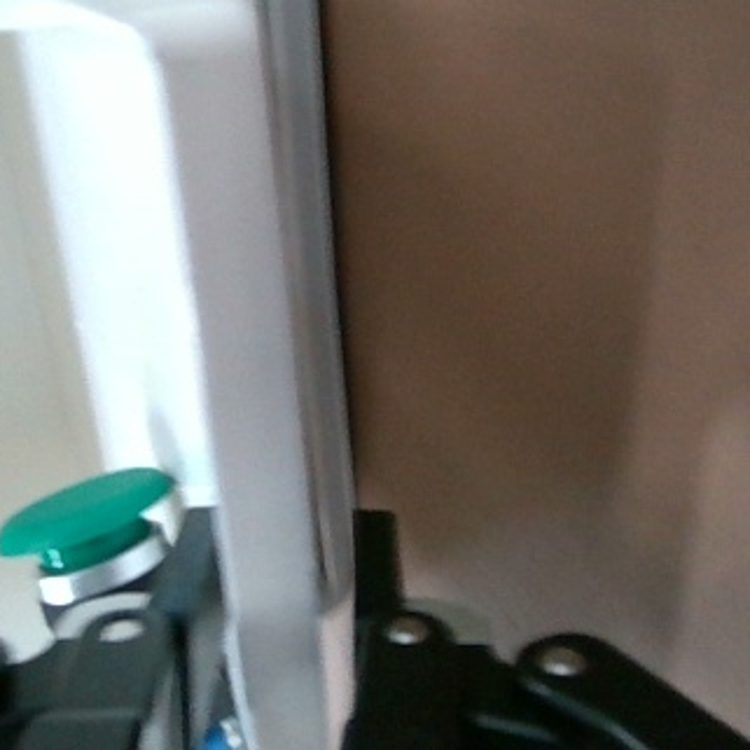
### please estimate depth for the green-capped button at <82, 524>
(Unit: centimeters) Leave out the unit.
19.2

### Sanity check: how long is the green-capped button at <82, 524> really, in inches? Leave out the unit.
1.4

